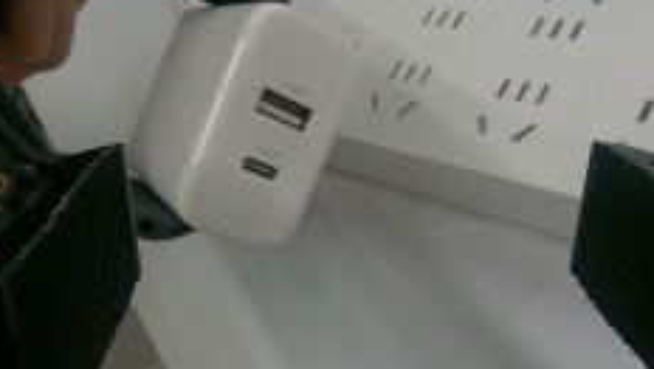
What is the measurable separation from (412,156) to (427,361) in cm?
6.5

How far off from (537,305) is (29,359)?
14.9cm

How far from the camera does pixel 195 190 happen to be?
120 millimetres

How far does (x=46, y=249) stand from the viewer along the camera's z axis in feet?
0.259

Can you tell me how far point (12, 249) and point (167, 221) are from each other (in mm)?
60

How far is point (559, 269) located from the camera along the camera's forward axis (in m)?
0.186

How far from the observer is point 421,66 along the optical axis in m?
0.217

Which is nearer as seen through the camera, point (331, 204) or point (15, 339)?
point (15, 339)

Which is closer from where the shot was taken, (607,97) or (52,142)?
(607,97)

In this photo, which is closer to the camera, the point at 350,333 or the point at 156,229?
the point at 156,229

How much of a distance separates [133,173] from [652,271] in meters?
0.115

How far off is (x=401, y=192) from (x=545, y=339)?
7.5cm

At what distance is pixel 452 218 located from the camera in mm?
213

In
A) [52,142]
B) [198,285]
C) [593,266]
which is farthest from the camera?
[52,142]

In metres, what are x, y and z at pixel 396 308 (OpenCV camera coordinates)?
(0.023, 0.042, 0.204)

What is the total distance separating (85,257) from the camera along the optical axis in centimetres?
9.1

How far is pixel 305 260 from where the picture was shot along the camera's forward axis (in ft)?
0.761

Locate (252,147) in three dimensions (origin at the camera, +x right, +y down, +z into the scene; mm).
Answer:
(-15, -7, 122)

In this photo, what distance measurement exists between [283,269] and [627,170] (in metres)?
0.156

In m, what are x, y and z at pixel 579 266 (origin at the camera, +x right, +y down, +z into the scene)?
(0.047, 0.015, 0.115)

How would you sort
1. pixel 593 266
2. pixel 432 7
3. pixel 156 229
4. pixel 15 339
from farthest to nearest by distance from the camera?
1. pixel 432 7
2. pixel 156 229
3. pixel 593 266
4. pixel 15 339

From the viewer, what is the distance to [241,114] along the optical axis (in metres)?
0.120

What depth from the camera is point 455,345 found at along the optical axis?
0.188 m
